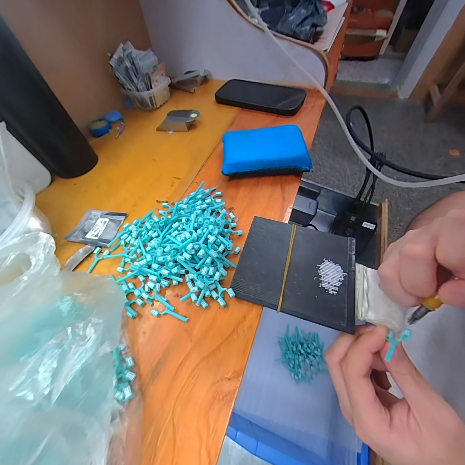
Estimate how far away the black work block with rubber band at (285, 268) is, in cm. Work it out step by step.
Edges: (235, 269), (354, 301)
Real span ≈ 12.2 cm
Span in the image = √((354 − 235)² + (301 − 269)²) = 123 px
Focal length ≈ 200 px
Depth = focal length × real span / span in the image = 200 × 12.2 / 123 = 19.8 cm
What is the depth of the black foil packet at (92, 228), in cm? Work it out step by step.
Edges: (65, 238), (127, 215)
Real span ≈ 8.1 cm
Span in the image = √((127 − 65)² + (238 − 215)²) = 66 px
Depth = focal length × real span / span in the image = 200 × 8.1 / 66 = 24.5 cm
